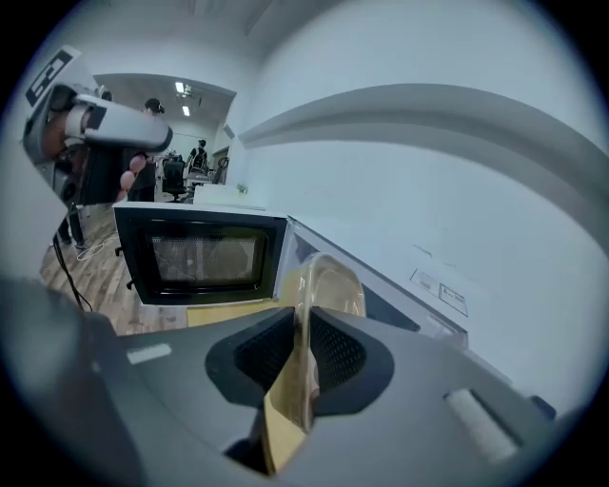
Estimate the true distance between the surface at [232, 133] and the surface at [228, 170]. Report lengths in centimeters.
Taking depth into account, the surface at [232, 133] and the surface at [228, 170] are 59.0 cm apart.
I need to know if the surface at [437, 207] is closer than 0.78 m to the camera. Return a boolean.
True
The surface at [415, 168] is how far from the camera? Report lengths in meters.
From the viewpoint of this photo, the surface at [415, 168] is 0.420 m away.
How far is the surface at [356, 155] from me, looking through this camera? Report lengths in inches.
The depth of the surface at [356, 155] is 23.8 in.
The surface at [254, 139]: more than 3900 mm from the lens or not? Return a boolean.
False
